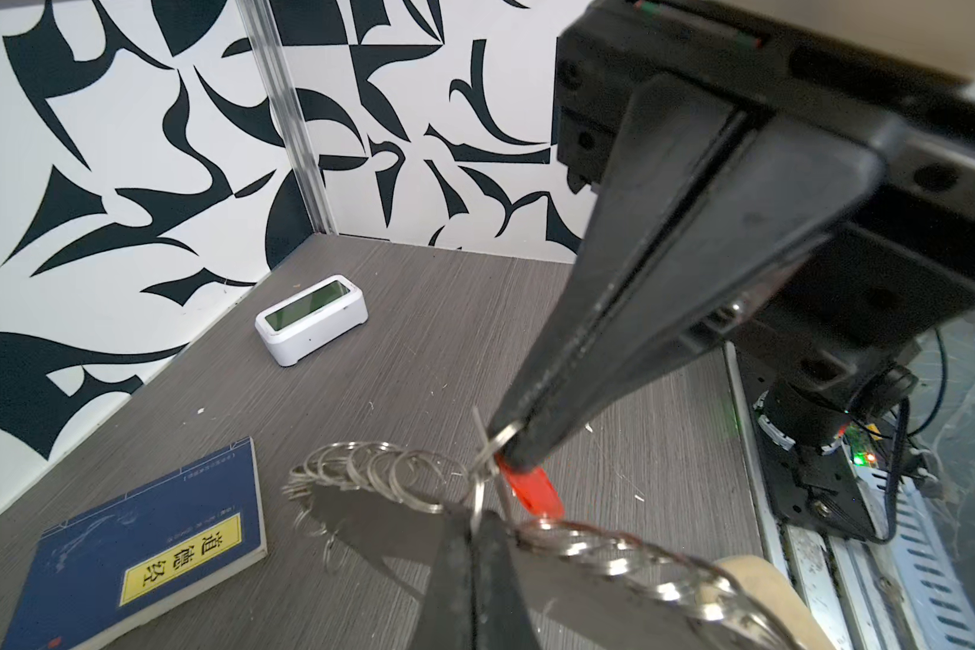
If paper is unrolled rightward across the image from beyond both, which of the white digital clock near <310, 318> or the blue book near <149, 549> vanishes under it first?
The blue book.

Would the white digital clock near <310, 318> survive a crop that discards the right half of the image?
Yes.

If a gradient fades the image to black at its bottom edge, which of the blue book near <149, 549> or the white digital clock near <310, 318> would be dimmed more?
The blue book.

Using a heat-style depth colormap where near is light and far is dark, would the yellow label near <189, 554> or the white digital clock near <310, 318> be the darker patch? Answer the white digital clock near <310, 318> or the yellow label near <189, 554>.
The white digital clock.

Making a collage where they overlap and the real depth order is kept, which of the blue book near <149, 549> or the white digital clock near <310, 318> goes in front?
The blue book.

